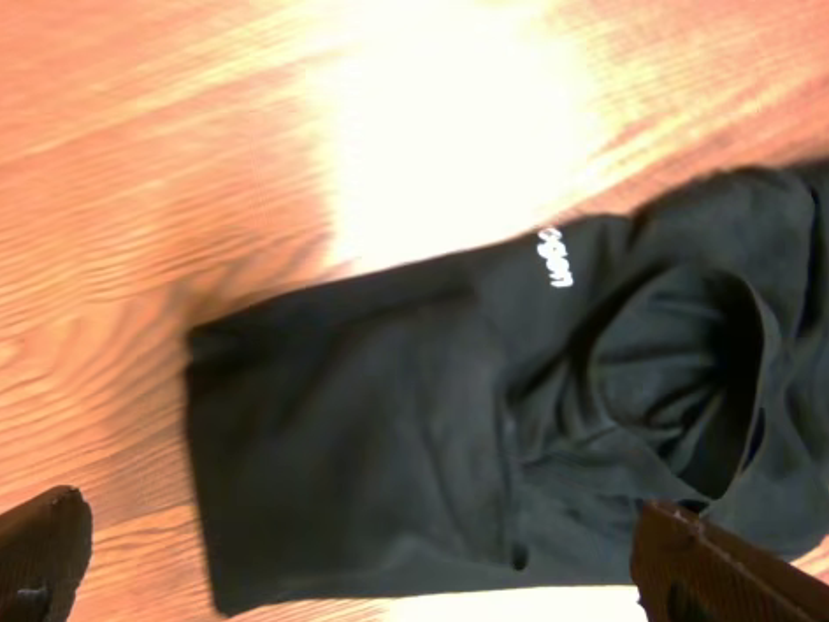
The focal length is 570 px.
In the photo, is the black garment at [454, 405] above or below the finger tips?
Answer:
above
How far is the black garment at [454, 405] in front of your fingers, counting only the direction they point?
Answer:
161 millimeters
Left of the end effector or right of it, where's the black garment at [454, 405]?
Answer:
right
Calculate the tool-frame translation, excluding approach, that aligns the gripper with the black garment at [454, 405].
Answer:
44 millimeters to the right; 88 millimeters down
